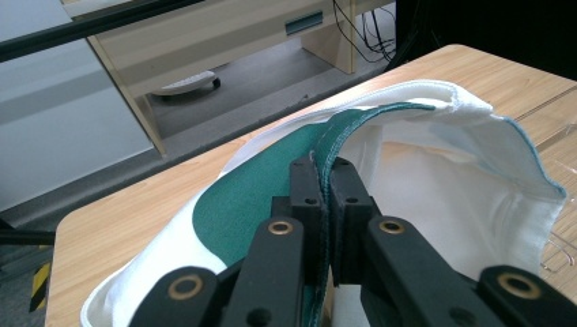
Prompt: depth from camera for the spot at pixel x=169, y=19
(in millimetres)
Response: 1191 millimeters

Prompt: Which one is less deep in the scene, the spot at pixel x=229, y=191 or the spot at pixel x=256, y=89?
Response: The spot at pixel x=229, y=191

Prompt: Range to the spot at pixel x=116, y=228? (in millimetres)
Response: 396 millimeters

Prompt: Checking: how far is the spot at pixel x=520, y=254 from my camera right now? (in millimetres)
Response: 176 millimeters

